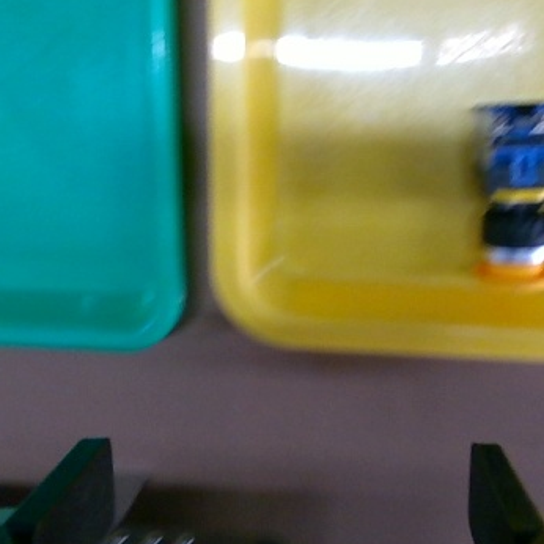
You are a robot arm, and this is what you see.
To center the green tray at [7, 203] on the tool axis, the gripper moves 14.8 cm to the left and 6.0 cm up.
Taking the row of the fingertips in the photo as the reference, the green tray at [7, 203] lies above it.
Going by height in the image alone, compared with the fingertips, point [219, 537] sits lower.
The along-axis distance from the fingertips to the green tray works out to 13.9 cm.
